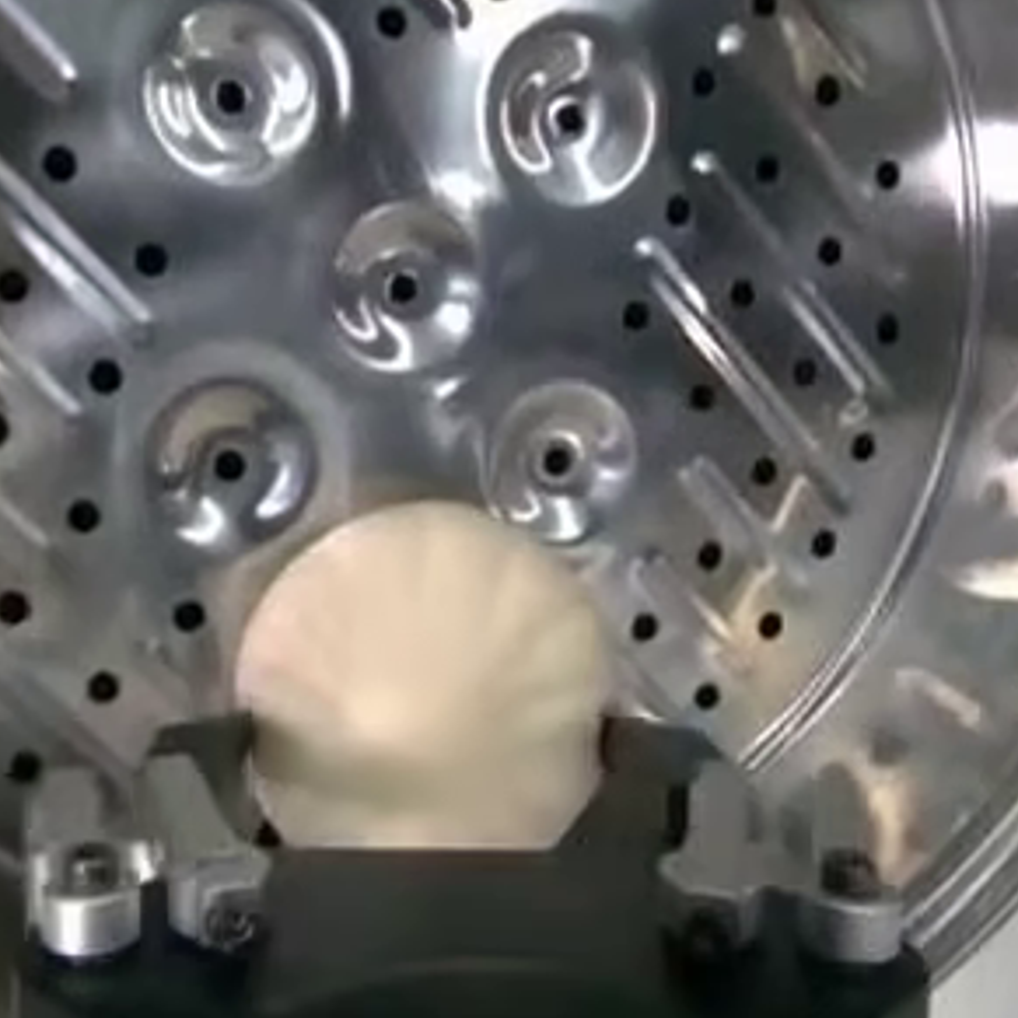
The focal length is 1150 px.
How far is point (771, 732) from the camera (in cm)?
27.3
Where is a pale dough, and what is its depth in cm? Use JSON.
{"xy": [421, 641], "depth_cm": 23.4}
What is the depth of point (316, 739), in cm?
23.2
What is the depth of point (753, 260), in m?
0.258
